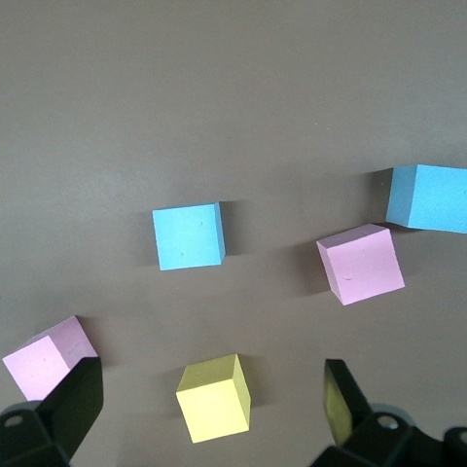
**If a detector's box for the pink foam cube at (x=44, y=360) landed squarely on the yellow cube at (x=212, y=391), is the box displaced to the right or left of where it belongs?**
right

**From the camera's view, to catch the yellow cube at (x=212, y=391) before it topples sideways into the pink foam cube at (x=44, y=360), put the support on its left or right side?**
left

**If the photo is revealed on screen with an upward wipe, which of the light blue block at (x=189, y=233) or the pink foam cube at (x=44, y=360) shows up first?**
the pink foam cube

**Suppose the gripper picks items starting from the bottom of the frame and working up. Which of the light blue block at (x=189, y=233) or the pink foam cube at (x=44, y=360) does it pick second?**
the light blue block

